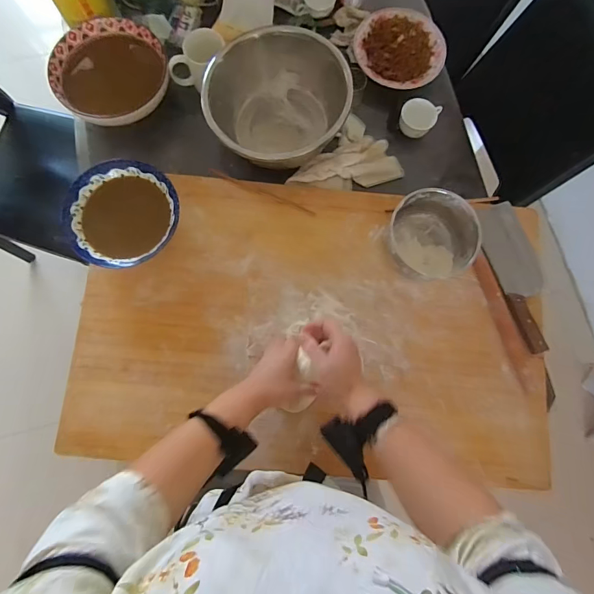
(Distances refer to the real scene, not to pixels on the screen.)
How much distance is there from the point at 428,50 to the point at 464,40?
24.1 cm

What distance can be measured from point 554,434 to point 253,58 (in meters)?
1.588

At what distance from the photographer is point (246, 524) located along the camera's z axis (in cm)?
33.6

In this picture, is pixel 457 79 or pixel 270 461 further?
pixel 457 79

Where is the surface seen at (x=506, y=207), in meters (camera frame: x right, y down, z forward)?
(0.398, -0.171, 0.687)

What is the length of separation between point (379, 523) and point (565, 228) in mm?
1383

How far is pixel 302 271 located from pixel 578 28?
0.706 meters

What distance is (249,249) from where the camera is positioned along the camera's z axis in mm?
676

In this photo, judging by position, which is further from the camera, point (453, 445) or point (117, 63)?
point (117, 63)

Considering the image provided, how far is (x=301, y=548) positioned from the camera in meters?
0.304

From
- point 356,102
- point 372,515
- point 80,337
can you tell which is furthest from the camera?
point 356,102

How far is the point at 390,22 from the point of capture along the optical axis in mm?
733

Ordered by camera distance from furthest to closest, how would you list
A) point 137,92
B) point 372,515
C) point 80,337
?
point 137,92, point 80,337, point 372,515

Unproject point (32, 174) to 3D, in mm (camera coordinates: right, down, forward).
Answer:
(-847, -391, 1157)

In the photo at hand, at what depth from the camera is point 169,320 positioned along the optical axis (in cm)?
65.8

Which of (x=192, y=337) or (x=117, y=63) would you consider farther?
(x=117, y=63)

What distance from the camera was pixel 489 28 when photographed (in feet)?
2.763

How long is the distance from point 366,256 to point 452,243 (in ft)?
0.539

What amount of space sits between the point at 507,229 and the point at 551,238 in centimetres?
75.1

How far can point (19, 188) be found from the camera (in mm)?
1141

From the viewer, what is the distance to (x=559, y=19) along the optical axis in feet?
2.360

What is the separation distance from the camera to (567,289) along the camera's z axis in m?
1.258

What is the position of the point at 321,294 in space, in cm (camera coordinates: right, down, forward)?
(4.5, -0.5, 66.9)
